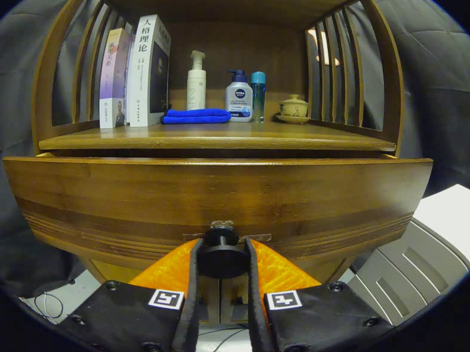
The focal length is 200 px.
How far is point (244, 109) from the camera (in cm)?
41.7
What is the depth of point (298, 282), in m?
0.076
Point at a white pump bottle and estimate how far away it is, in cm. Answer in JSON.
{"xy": [196, 74], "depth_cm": 39.0}
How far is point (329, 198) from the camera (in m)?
0.147
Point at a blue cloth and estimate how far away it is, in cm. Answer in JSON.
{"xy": [196, 116], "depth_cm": 36.6}
